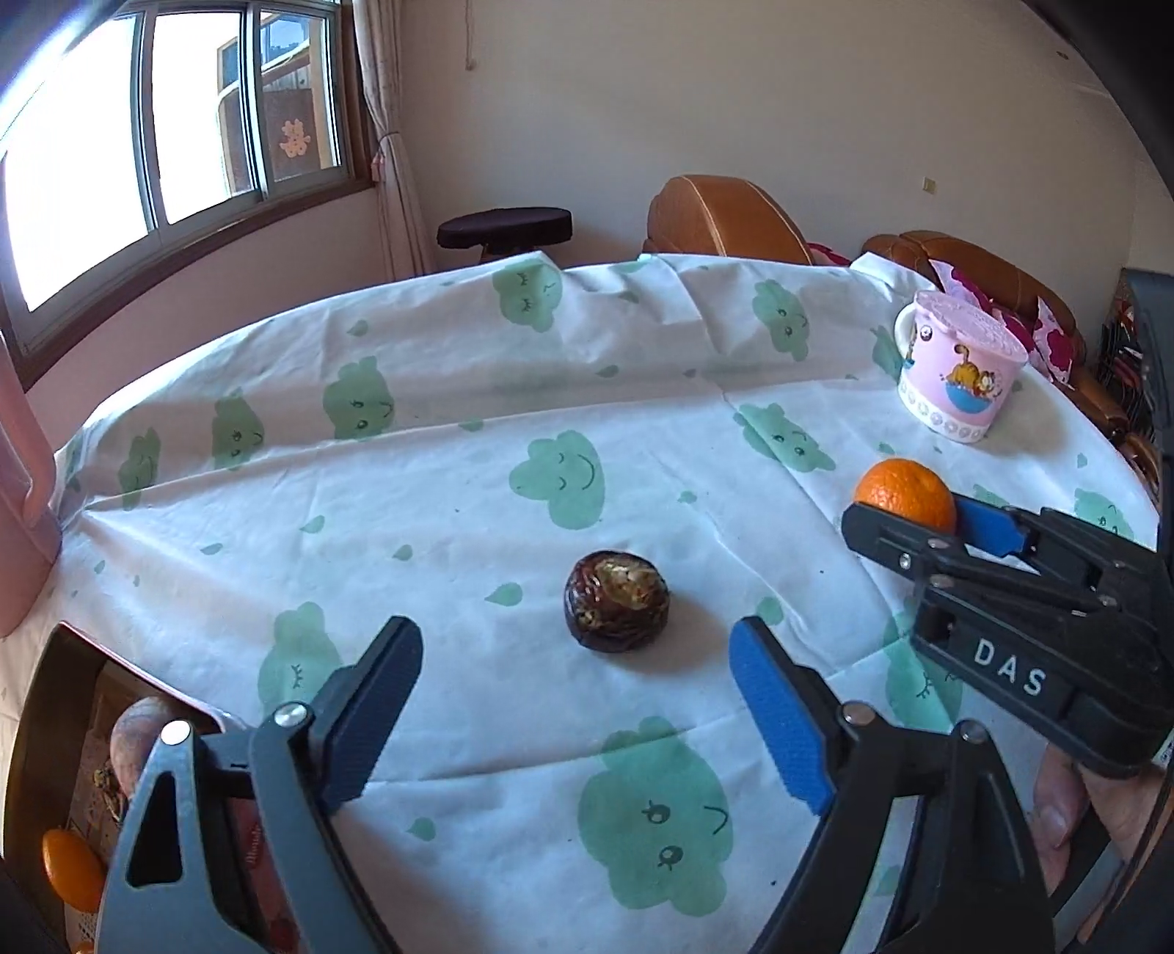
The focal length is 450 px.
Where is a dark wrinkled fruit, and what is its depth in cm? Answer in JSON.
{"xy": [613, 597], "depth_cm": 14.3}
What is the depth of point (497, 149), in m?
1.689
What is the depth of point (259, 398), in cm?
22.4
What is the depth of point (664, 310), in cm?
26.1
